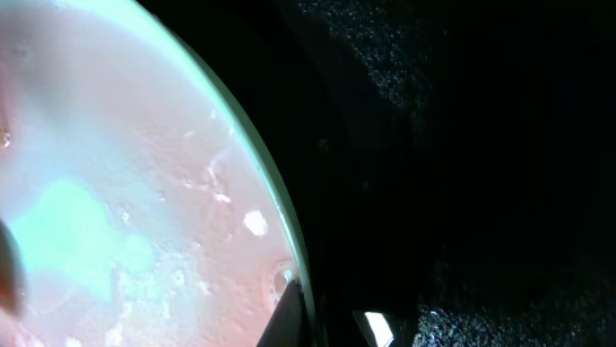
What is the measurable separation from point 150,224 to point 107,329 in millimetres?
48

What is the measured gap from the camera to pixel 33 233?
0.126 meters

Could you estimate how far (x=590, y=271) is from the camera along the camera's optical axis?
0.264ft

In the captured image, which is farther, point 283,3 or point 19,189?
point 19,189

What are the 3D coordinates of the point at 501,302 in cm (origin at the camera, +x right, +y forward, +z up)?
(4.7, 8.8, -3.1)

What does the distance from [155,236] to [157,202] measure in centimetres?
1.1

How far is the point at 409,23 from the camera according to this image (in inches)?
3.13

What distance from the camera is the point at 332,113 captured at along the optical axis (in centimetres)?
8.7

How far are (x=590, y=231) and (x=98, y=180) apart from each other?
129mm

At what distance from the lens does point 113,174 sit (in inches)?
4.25

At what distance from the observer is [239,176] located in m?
0.094

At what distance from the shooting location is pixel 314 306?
0.083m

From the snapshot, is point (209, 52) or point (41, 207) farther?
point (41, 207)

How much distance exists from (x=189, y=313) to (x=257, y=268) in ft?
0.103

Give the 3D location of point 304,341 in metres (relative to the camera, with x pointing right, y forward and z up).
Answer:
(-0.001, 0.070, -0.032)

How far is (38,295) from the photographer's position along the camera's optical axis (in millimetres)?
133

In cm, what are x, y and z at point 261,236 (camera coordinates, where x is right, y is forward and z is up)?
(-1.2, 9.5, -1.6)

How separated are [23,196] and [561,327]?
16.3 cm

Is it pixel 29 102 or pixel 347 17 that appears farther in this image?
pixel 29 102

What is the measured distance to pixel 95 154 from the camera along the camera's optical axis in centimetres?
10.8

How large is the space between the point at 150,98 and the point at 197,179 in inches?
0.96
